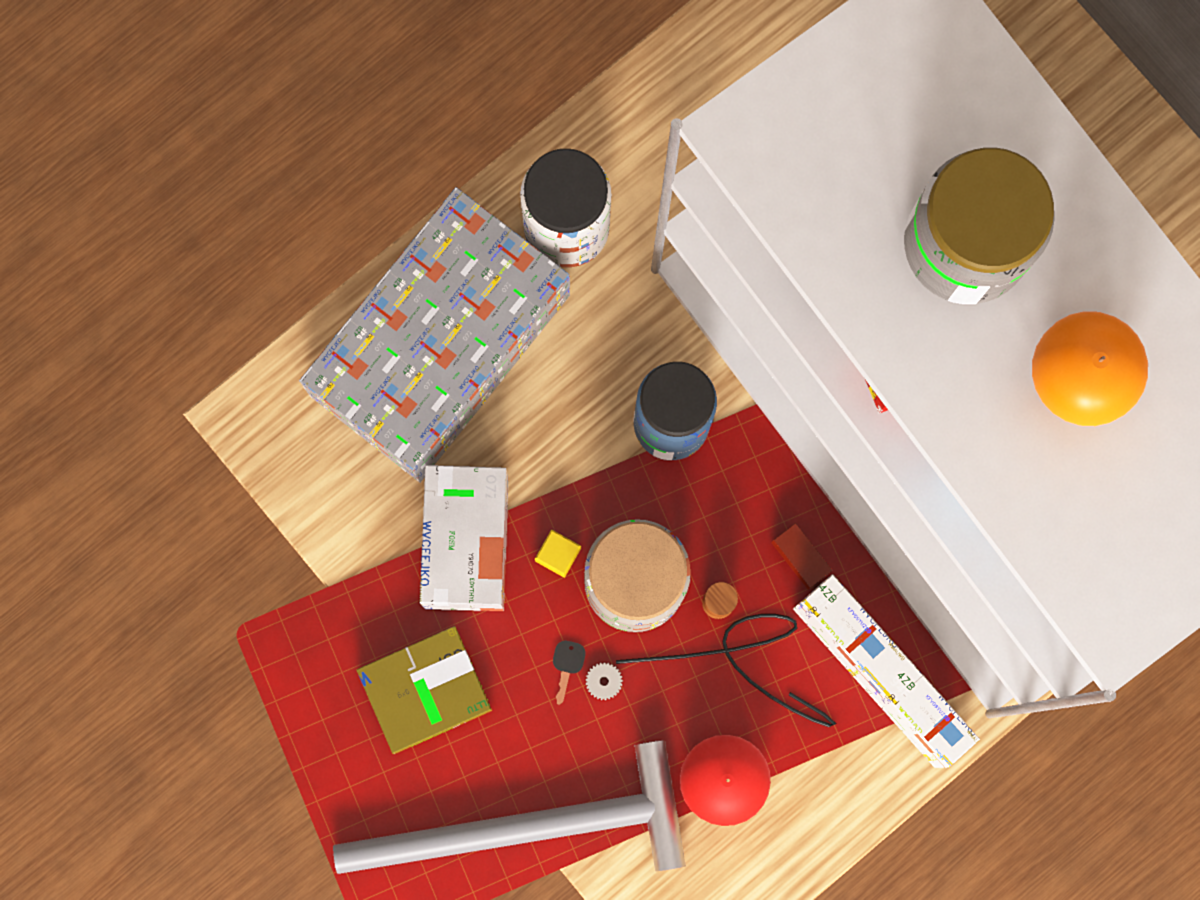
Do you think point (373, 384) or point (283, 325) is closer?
point (373, 384)

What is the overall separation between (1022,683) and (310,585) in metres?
1.21

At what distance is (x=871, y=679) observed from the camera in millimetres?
2156

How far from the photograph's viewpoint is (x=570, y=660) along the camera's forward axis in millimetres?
2240

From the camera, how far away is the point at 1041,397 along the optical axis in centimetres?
172.2

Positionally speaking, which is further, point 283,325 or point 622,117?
point 283,325

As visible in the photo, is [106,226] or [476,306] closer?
[476,306]

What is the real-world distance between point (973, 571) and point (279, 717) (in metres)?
0.67

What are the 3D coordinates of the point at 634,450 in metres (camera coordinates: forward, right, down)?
(2.269, 0.031, 0.000)

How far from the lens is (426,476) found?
7.163 feet

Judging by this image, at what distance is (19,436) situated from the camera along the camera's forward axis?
308.0 centimetres

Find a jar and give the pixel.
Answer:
[566, 206]

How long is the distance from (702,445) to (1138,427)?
0.58 meters

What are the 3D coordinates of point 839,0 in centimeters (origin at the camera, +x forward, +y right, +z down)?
(232.3, 21.8, -41.0)

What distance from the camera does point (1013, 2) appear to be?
2.32 m

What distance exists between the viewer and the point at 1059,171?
1.78 metres

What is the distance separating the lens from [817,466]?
2254 mm

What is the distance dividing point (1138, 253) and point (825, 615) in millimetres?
513
